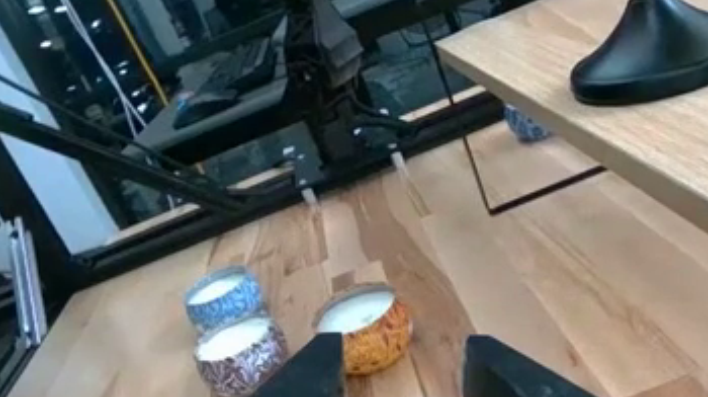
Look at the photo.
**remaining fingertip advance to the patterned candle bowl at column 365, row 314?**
27.5 centimetres in the pointing direction.

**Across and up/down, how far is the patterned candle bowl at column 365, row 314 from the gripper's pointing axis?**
To line the gripper up with the patterned candle bowl at column 365, row 314 in its own frame, it should move 0.4 centimetres to the left and 12.8 centimetres down.

